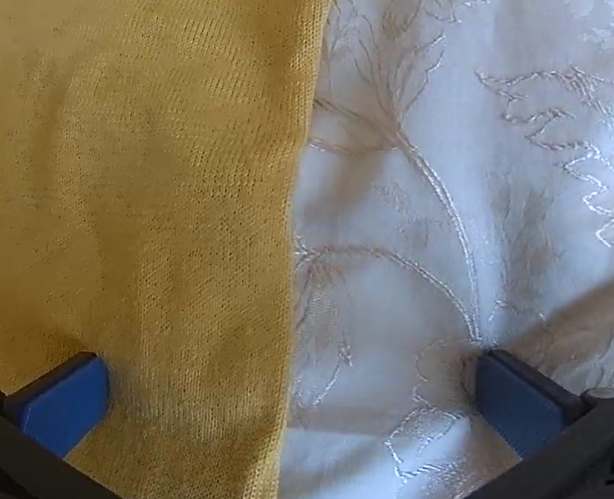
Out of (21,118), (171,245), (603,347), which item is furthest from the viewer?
(21,118)

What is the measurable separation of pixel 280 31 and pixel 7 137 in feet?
0.289

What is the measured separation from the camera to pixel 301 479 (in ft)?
0.388

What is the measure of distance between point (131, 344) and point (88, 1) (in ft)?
0.350

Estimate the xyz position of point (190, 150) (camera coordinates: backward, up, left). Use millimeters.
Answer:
(-135, 24, 28)

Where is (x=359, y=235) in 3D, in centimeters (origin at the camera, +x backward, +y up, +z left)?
(-12.4, 0.3, -1.1)

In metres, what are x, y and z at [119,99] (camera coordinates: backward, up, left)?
(-0.144, 0.040, 0.051)

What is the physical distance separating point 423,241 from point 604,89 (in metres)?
0.056

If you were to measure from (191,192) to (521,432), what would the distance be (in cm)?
9.0

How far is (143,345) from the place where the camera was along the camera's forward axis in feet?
0.424

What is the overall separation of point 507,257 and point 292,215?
0.048 meters

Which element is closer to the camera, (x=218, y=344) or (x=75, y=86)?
(x=218, y=344)

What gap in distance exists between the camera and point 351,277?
0.402 feet

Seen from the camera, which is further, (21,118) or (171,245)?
(21,118)

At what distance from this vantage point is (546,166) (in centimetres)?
11.5

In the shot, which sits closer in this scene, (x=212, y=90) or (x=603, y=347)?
(x=603, y=347)

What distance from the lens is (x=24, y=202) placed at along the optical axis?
14.6 centimetres

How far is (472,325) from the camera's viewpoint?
0.116 m

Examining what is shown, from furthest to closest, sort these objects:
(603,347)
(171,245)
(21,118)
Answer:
(21,118) > (171,245) > (603,347)

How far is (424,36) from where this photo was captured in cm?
13.0

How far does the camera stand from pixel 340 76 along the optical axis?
132mm

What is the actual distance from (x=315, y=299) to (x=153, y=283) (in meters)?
0.039

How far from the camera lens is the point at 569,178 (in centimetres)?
11.3
